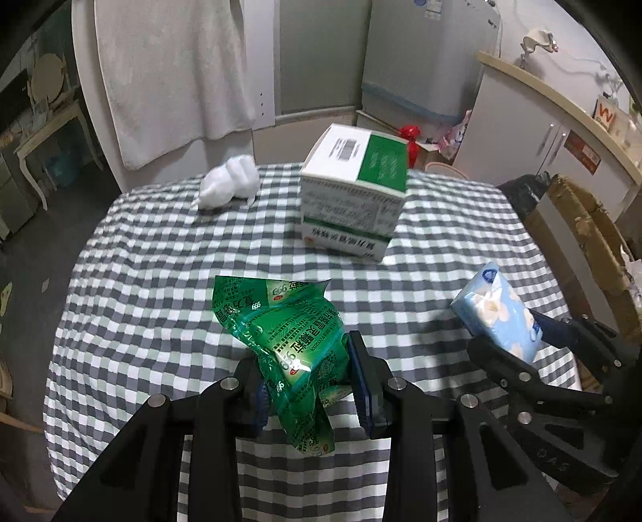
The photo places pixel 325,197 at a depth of 169 millimetres.
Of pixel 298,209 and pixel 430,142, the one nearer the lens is pixel 298,209.
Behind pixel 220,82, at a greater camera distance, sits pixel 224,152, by 279 millimetres.
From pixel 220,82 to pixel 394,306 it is 913 millimetres.
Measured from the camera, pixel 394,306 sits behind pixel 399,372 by 28 millimetres.
